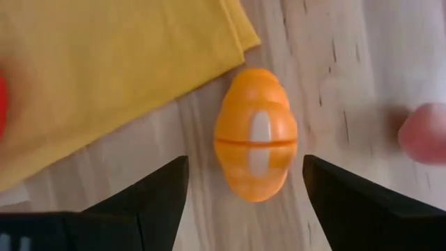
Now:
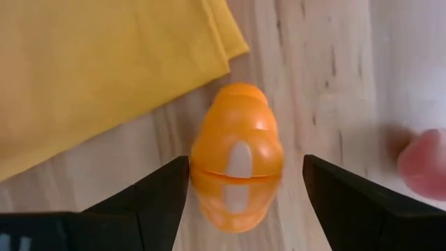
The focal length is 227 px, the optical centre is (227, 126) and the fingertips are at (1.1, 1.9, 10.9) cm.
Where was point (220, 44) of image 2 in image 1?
[236, 36]
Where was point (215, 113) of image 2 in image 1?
[235, 91]
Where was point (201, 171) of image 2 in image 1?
[225, 143]
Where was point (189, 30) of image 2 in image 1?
[209, 25]
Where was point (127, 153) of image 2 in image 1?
[155, 140]
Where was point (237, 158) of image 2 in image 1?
[257, 125]
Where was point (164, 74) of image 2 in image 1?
[189, 65]
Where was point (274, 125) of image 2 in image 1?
[287, 101]
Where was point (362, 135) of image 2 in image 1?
[364, 113]
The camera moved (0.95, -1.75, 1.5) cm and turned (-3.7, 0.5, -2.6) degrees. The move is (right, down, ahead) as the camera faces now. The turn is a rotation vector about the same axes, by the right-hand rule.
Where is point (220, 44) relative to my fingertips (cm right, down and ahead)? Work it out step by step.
In image 1: (236, 36)
Lens distortion: small
Corrected for the turn = (236, 36) rotated by (3.7, -0.5, 2.6) degrees = (239, 19)
Disparity in y = 19 - 44 = -25 px
Pixels from centre = 19 - 126 = -107 px
Depth = (focal length · move down - pixels from centre · move ahead) / disparity = (227 · (-1.75) - (-107) · 1.5) / (-25) = (-397.25 - (-160.5)) / (-25) = -236.75 / (-25) = 9.5 cm
Right of the camera = (x - centre x) · depth / focal length = (220 - 227) · 9.5 / 227 = -0.3 cm
Down from the camera = (y - centre y) · depth / focal length = (44 - 126) · 9.5 / 227 = -3.4 cm
From the fingertips = (right, down, depth) - fingertips = (-0.3, -3.4, 9.5) - (1.1, 1.9, 10.9) = (-1.4, -5.3, -1.4) cm
Between the fingers? no
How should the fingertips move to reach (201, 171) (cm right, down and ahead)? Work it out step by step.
In image 1: (225, 143)
Lens distortion: small
Corrected for the turn = (225, 143) rotated by (3.7, -0.5, 2.6) degrees = (223, 128)
Disparity in y = 128 - 171 = -43 px
Pixels from centre = 128 - 126 = 2 px
Depth = (focal length · move down - pixels from centre · move ahead) / disparity = (227 · (-1.75) - 2 · 1.5) / (-43) = (-397.25 - 3) / (-43) = -400.25 / (-43) = 9.3 cm
Right of the camera = (x - centre x) · depth / focal length = (201 - 227) · 9.3 / 227 = -1.1 cm
Down from the camera = (y - centre y) · depth / focal length = (171 - 126) · 9.3 / 227 = 1.8 cm
From the fingertips = (right, down, depth) - fingertips = (-1.1, 1.8, 9.3) - (1.1, 1.9, 10.9) = (-2.2, -0.1, -1.6) cm
Between the fingers? maybe
